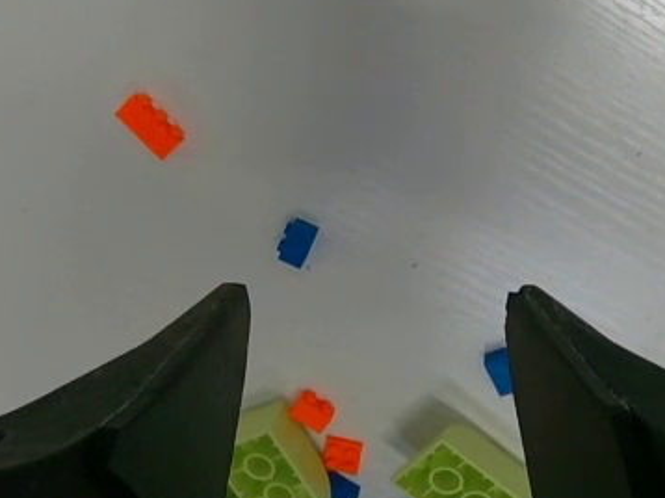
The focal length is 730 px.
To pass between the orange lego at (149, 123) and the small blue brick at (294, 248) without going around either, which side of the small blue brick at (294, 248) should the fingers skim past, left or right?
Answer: left
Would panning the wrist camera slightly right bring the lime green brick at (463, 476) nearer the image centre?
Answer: yes
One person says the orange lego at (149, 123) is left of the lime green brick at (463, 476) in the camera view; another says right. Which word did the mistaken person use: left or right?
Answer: right
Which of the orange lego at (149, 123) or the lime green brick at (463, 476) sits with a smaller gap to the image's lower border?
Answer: the lime green brick
